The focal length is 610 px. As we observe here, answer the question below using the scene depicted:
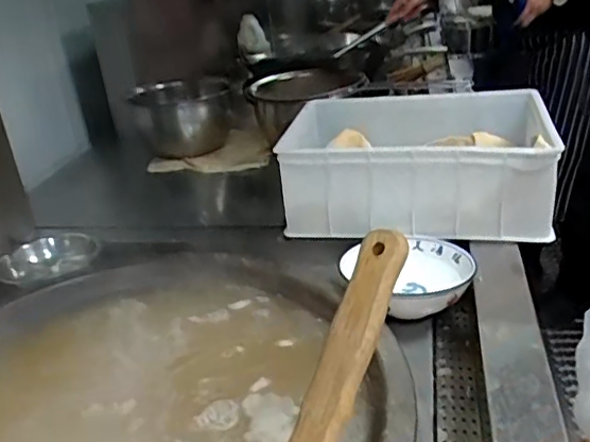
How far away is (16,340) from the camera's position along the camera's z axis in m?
0.90

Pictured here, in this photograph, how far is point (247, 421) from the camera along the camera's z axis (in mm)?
750

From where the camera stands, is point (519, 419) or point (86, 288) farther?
point (86, 288)

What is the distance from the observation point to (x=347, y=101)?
134.0 centimetres

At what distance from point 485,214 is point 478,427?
1.231 ft

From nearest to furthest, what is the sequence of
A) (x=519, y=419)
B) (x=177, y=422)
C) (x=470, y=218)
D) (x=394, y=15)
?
1. (x=519, y=419)
2. (x=177, y=422)
3. (x=470, y=218)
4. (x=394, y=15)

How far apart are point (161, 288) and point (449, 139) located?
659mm

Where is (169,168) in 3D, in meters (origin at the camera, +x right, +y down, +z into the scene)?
(-0.285, -0.119, 1.388)

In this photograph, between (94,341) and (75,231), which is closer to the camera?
(94,341)

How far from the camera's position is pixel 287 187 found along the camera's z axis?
1063mm

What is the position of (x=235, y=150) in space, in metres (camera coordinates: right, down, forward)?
(-0.139, -0.164, 1.418)

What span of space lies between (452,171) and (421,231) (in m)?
0.11

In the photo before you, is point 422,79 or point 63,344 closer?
point 63,344

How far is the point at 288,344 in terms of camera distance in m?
0.89

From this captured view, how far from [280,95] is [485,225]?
0.65 m

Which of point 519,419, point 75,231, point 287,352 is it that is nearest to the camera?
point 519,419

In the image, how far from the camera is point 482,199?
3.280 ft

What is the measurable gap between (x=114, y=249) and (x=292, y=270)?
352mm

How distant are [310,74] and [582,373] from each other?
4.441 ft

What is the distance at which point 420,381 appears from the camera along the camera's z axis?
84.3 centimetres

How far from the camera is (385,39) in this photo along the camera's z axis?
262.9 centimetres

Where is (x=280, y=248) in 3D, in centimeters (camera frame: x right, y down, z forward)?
(-2.6, 4.9, 110.9)

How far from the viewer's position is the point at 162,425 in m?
0.76
